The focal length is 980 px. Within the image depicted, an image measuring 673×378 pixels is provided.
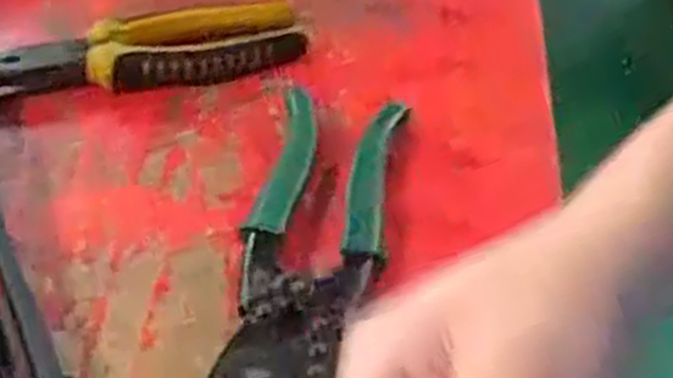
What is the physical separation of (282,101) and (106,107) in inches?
3.94

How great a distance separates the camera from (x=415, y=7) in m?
0.63

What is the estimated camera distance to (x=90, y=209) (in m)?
0.50

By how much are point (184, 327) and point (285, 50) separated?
21.0 centimetres

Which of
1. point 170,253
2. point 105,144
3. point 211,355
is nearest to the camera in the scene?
point 211,355

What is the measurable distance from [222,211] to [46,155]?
4.20 inches

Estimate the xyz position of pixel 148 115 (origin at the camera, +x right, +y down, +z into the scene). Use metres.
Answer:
(-0.106, -0.042, 0.547)

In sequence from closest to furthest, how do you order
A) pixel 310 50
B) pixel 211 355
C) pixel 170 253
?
1. pixel 211 355
2. pixel 170 253
3. pixel 310 50

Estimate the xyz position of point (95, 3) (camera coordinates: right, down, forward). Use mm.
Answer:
(-166, -129, 665)

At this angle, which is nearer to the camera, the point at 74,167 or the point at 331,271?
the point at 331,271

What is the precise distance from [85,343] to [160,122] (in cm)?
15.6

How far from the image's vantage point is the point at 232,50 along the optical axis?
1.859ft

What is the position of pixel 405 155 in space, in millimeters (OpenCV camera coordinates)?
(35, -18, 533)

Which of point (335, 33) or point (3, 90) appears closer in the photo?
point (3, 90)

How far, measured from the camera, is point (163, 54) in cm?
55.1

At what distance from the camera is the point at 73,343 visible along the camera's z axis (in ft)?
1.42

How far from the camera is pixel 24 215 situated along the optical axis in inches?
19.22

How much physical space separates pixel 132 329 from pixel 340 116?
7.16 inches

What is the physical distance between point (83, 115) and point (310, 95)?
0.13 metres

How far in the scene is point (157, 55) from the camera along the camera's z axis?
55.1cm

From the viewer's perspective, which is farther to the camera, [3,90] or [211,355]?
[3,90]

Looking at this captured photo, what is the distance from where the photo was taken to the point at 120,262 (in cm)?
47.3

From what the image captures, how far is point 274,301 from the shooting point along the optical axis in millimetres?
442
